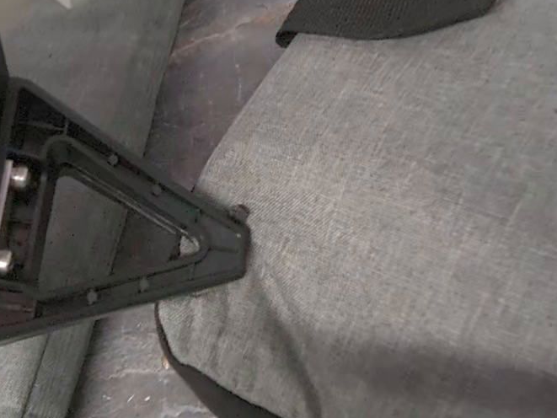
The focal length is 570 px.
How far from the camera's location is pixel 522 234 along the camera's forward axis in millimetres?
160

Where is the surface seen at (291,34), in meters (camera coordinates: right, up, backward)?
(0.004, 0.064, -0.222)

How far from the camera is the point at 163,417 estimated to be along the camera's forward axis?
21.4cm

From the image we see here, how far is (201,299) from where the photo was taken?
180 millimetres

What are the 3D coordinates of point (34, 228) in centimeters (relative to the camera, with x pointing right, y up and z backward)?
(-6.8, -0.5, -15.3)

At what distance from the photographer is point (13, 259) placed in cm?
14.6

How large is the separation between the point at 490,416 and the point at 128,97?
19.8 centimetres

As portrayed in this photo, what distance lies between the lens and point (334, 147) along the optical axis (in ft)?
0.613

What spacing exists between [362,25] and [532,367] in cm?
11.9

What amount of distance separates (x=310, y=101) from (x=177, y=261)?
71 millimetres

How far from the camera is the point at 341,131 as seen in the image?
0.620 ft

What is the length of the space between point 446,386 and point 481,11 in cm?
11.8

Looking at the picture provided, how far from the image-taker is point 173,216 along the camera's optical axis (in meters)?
0.174

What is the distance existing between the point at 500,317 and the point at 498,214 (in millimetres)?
27

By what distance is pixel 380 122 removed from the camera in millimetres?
187

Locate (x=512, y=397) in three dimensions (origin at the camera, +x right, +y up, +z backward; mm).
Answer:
(57, -43, -146)

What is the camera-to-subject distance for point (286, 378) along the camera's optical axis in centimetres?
16.8
